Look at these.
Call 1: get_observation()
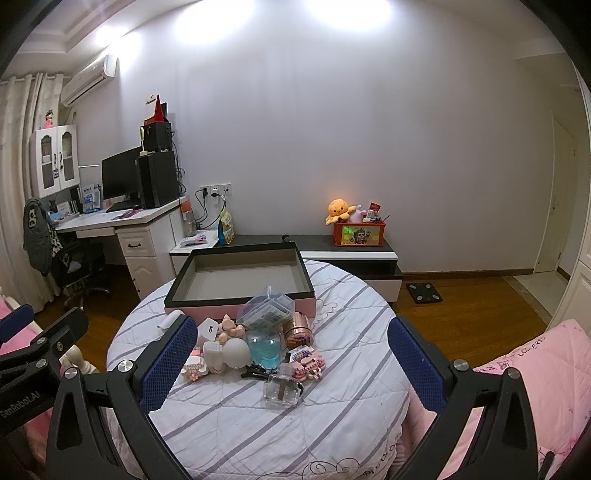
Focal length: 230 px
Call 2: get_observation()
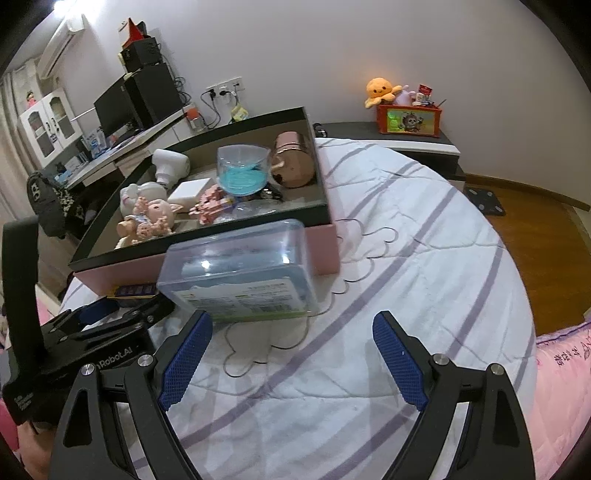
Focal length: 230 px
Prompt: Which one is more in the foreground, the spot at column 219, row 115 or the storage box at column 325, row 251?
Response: Between the spot at column 219, row 115 and the storage box at column 325, row 251, the one closer to the camera is the storage box at column 325, row 251.

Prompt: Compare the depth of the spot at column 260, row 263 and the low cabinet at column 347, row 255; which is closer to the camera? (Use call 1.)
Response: Weighing the spot at column 260, row 263 against the low cabinet at column 347, row 255 for camera distance, the nearer is the spot at column 260, row 263.

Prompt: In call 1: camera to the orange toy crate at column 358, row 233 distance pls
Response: Relative to the camera, the orange toy crate at column 358, row 233 sits at a depth of 141.7 cm.

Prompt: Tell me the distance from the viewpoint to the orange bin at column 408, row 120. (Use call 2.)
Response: The camera is separated from the orange bin at column 408, row 120 by 86.3 cm.

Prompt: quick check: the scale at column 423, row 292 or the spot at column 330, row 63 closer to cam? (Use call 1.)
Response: When the scale at column 423, row 292 and the spot at column 330, row 63 are compared by distance to the camera, the closer is the spot at column 330, row 63.

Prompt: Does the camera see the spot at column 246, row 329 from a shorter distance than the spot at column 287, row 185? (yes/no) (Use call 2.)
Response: yes

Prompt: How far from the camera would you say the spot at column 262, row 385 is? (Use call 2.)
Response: Judging by eye, the spot at column 262, row 385 is 11.8 cm from the camera.

